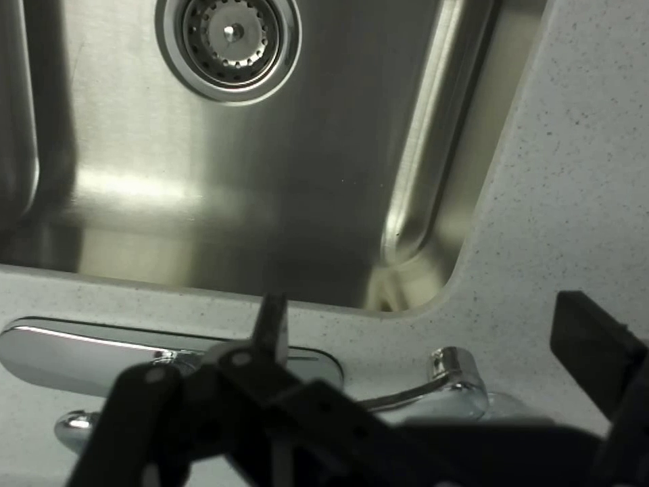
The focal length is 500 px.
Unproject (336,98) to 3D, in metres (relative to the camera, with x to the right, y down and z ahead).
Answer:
(0.011, -0.130, 0.444)

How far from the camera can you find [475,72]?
39.7cm

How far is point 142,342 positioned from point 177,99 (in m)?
0.216

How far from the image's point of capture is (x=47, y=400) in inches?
15.56

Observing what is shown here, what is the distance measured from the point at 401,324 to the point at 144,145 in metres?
0.282

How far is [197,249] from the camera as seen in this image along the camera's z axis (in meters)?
0.461

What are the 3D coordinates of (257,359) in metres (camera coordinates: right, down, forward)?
(-0.016, 0.027, 0.115)

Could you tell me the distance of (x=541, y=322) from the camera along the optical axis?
376mm

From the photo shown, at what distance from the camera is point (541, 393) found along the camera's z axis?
41.1 centimetres

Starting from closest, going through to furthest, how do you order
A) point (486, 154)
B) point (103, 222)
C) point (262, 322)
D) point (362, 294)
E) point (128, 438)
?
point (128, 438) → point (262, 322) → point (486, 154) → point (362, 294) → point (103, 222)

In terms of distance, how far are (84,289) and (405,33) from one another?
1.064ft

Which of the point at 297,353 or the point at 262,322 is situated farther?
the point at 297,353

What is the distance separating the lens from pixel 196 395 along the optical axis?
111 mm

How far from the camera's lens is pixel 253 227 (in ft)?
1.577

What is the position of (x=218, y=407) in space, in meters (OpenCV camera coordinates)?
(-0.024, 0.037, 0.113)

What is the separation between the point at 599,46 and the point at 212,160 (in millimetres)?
318

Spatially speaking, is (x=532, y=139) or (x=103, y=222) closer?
(x=532, y=139)

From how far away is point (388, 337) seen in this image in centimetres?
37.8

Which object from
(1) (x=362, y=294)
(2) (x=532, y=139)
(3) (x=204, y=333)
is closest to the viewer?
(2) (x=532, y=139)

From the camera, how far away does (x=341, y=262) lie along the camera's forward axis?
1.595ft

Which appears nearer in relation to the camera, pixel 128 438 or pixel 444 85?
pixel 128 438

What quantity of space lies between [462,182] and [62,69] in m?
0.349

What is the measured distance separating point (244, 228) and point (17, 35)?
24.3 centimetres
